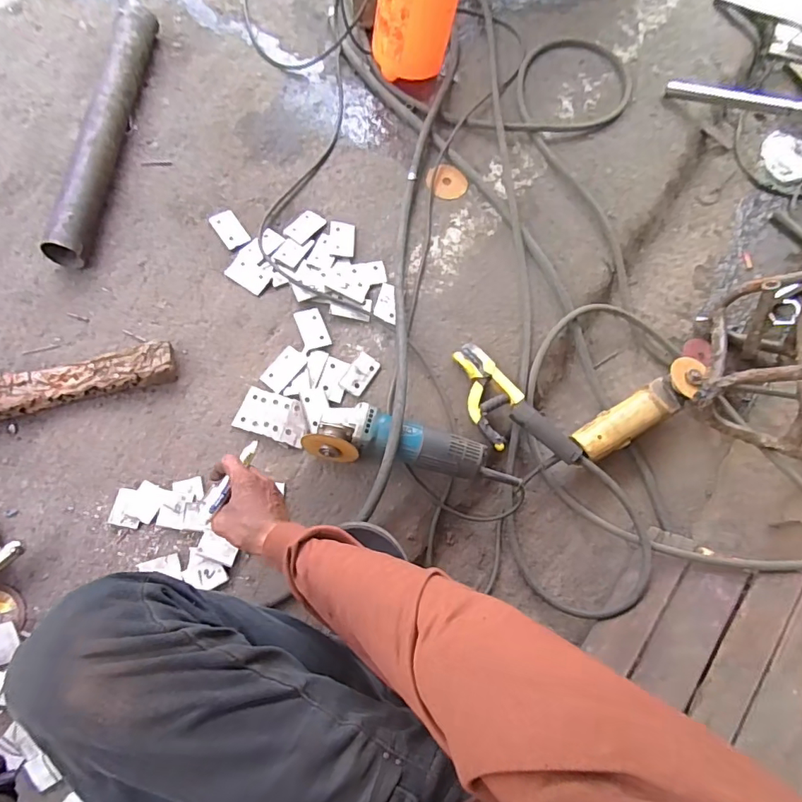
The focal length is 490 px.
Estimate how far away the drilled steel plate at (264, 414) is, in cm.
73.5
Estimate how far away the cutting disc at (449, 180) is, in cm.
88.7
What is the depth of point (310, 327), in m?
0.78
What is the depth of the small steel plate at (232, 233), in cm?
82.6
